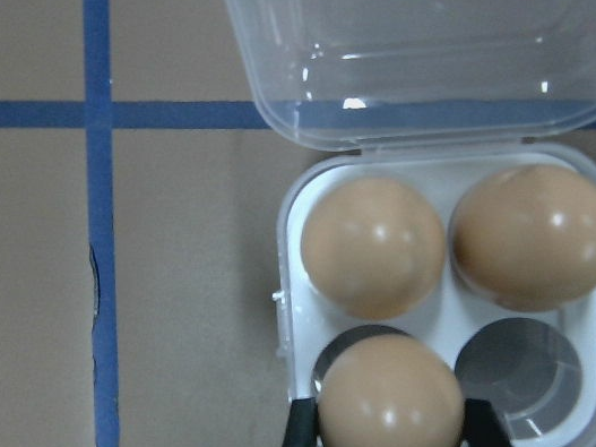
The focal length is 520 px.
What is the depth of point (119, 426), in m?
0.205
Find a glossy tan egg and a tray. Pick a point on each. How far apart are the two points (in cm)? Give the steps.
Glossy tan egg: at (391, 414), depth ≈ 13.0 cm
Tray: at (590, 364), depth ≈ 16.7 cm
Difference across the image ≈ 6.8 cm
Depth difference = 16.7 - 13.0 = 3.7 cm
Total distance = sqrt(difference across the image^2 + depth difference^2) = sqrt(6.8^2 + 3.7^2) = 7.7 cm
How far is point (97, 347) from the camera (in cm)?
20.2
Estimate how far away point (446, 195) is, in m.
0.159
